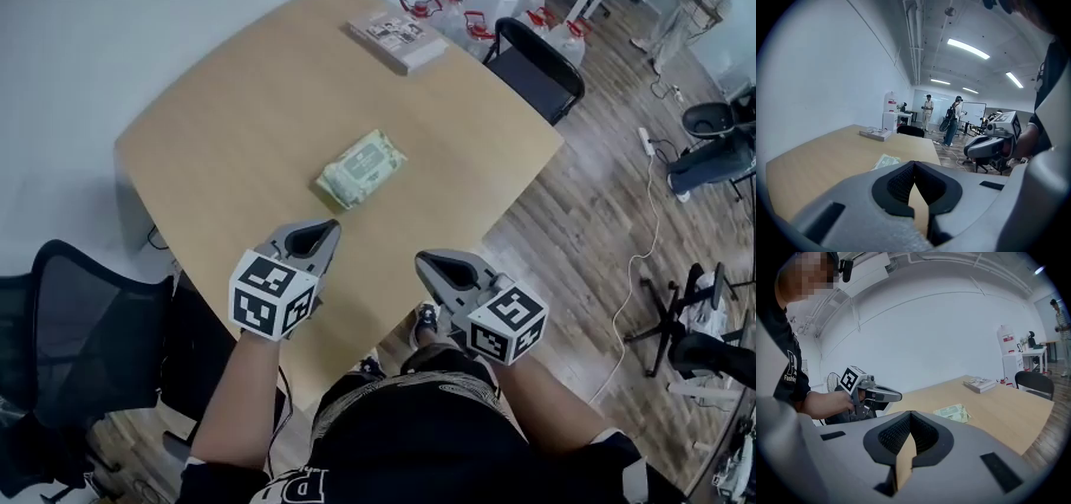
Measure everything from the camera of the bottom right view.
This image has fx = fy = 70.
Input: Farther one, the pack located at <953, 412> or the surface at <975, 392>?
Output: the surface at <975, 392>
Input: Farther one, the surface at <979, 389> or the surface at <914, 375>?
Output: the surface at <914, 375>
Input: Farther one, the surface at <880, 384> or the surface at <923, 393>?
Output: the surface at <880, 384>
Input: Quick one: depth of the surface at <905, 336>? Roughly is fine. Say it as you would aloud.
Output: one hundred centimetres
